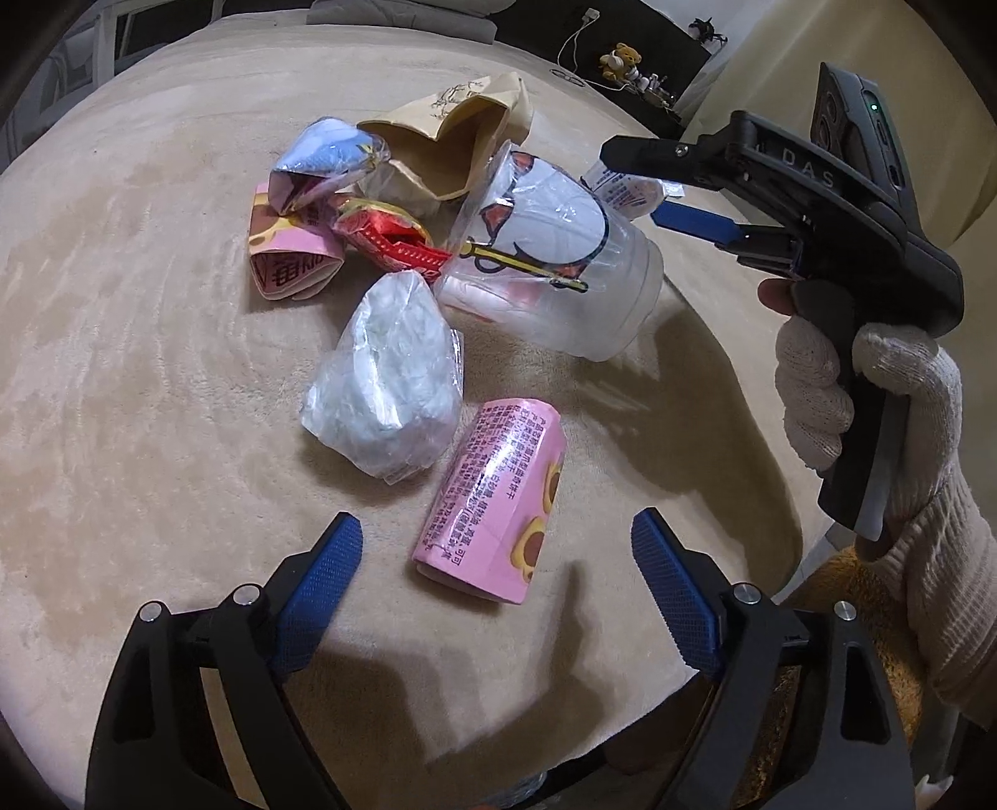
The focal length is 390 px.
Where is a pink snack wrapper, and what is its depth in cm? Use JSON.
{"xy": [496, 493], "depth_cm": 11.1}
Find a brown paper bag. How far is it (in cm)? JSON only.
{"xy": [449, 138], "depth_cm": 12.8}
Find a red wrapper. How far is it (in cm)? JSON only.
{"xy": [387, 240], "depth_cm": 10.2}
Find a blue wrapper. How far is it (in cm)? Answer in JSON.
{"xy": [324, 162], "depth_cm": 11.1}
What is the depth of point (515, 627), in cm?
12.1
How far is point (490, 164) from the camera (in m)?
0.10
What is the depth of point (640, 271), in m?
0.12
